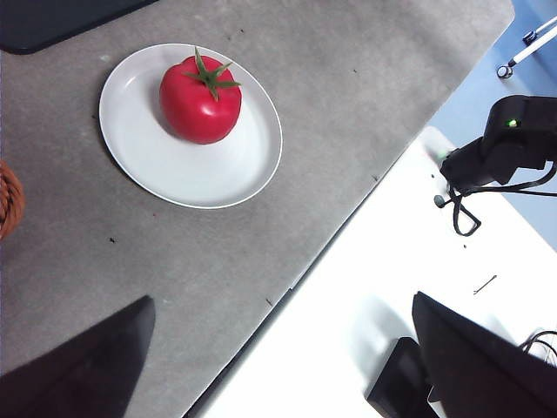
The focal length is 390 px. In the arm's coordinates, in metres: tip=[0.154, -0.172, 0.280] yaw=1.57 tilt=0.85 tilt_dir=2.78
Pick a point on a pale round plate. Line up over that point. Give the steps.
Pale round plate: at (223, 173)
Going straight down, the gripper lands at: (176, 358)
Offset right in the image ≈ 0.028 m
Offset up in the image ≈ 0.182 m
Image right, in the arm's axes = (cos(yaw), sin(yaw)) = (cos(1.57), sin(1.57)) = (0.001, 1.000)
Image up, in the arm's axes = (-sin(yaw), cos(yaw)) = (-1.000, 0.001)
Move = offset right × image right + offset up × image up = 0.028 × (0.001, 1.000) + 0.182 × (-1.000, 0.001) = (-0.182, 0.028) m
Goal = tip + move = (0.154, -0.172) + (-0.182, 0.028) = (-0.028, -0.144) m
Distance to move = √((-0.182)² + 0.028²) = 0.184 m
Lined up already (within 0.02 m)? 0.184 ≥ 0.02, so no
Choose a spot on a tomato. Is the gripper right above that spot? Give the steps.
Tomato: at (200, 96)
Going straight down, the gripper lands at: (176, 358)
Offset right in the image ≈ -0.011 m, after correcting for the viewing angle (in raw pixels, the point is right of the landing spot)
Offset up in the image ≈ 0.220 m
Image right, in the arm's axes = (cos(yaw), sin(yaw)) = (cos(1.57), sin(1.57)) = (0.001, 1.000)
Image up, in the arm's axes = (-sin(yaw), cos(yaw)) = (-1.000, 0.001)
Move = offset right × image right + offset up × image up = -0.011 × (0.001, 1.000) + 0.220 × (-1.000, 0.001) = (-0.220, -0.011) m
Goal = tip + move = (0.154, -0.172) + (-0.220, -0.011) = (-0.066, -0.183) m
Distance to move = √((-0.220)² + (-0.011)²) = 0.220 m
Lined up (within 0.02 m)? 0.220 ≥ 0.02, so no
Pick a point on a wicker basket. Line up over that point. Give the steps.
Wicker basket: at (12, 199)
Going straight down, the gripper lands at: (176, 358)
Offset right in the image ≈ -0.131 m
Offset up in the image ≈ 0.098 m
Image right, in the arm's axes = (cos(yaw), sin(yaw)) = (cos(1.57), sin(1.57)) = (0.001, 1.000)
Image up, in the arm's axes = (-sin(yaw), cos(yaw)) = (-1.000, 0.001)
Move = offset right × image right + offset up × image up = -0.131 × (0.001, 1.000) + 0.098 × (-1.000, 0.001) = (-0.098, -0.131) m
Goal = tip + move = (0.154, -0.172) + (-0.098, -0.131) = (0.056, -0.303) m
Distance to move = √((-0.098)² + (-0.131)²) = 0.164 m
Lined up already (within 0.02 m)? 0.164 ≥ 0.02, so no
